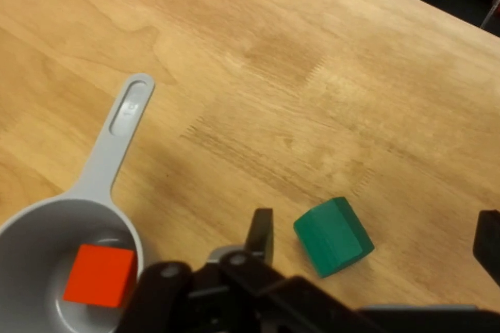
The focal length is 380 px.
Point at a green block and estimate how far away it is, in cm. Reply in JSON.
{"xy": [329, 229], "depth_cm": 22.1}
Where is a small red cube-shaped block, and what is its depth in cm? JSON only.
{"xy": [102, 275], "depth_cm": 21.6}
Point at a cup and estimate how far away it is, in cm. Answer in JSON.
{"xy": [34, 327], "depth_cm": 21.3}
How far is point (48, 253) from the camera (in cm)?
23.0
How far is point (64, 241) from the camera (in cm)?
23.4
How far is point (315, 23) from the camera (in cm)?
32.5
